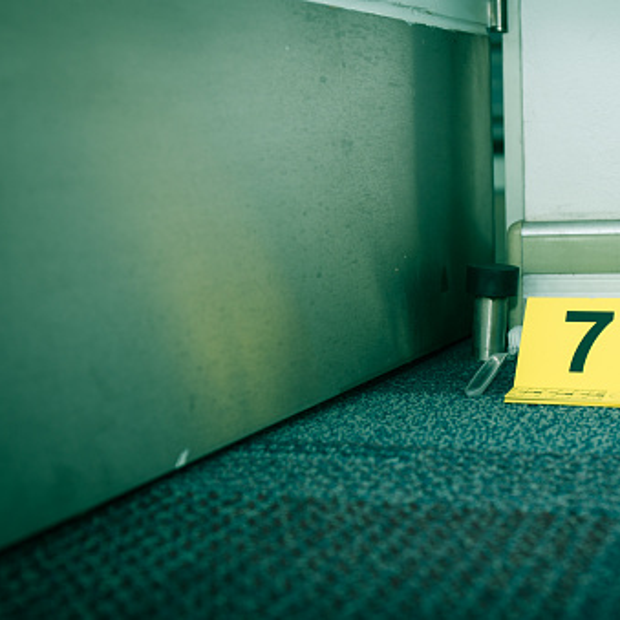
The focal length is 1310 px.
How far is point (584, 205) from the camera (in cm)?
124.0
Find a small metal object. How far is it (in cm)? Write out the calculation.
Location: (491, 306)
Edges: (483, 361), (494, 264)
Span in the image = sqrt((494 - 483)^2 + (361 - 264)^2) = 98 px
Real span: about 8.9 cm
Distance = focal length * real span / span in the image = 1310 * 8.9 / 98 = 119.0 cm
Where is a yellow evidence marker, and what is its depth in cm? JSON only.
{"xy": [587, 352], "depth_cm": 106.7}
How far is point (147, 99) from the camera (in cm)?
87.0
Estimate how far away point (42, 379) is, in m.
0.816
